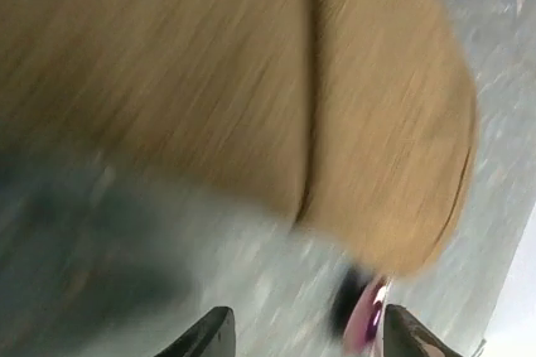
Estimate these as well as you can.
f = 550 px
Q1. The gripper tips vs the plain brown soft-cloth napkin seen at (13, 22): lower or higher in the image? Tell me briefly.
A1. In the image, the gripper tips appear lower than the plain brown soft-cloth napkin seen at (13, 22).

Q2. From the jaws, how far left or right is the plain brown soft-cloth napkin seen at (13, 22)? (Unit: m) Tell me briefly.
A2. Looks like 0.041 m to the left.

